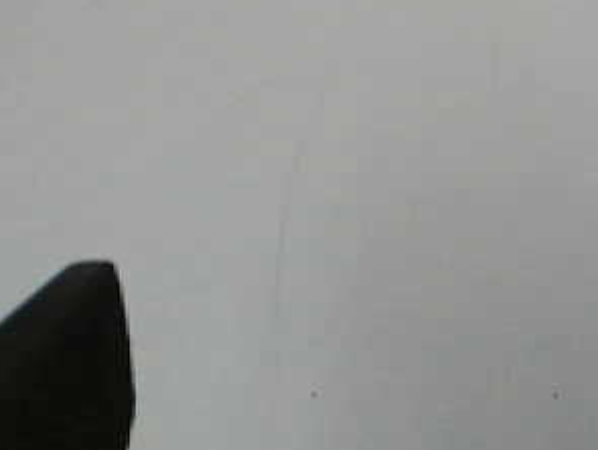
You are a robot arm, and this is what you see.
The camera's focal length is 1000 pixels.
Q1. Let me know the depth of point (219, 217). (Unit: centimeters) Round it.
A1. 43 centimeters

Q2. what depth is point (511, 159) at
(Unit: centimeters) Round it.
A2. 44 centimeters

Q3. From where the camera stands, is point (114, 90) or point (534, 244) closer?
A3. point (534, 244)

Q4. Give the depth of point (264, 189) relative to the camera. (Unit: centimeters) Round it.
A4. 44 centimeters

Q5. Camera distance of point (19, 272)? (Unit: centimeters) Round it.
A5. 42 centimeters

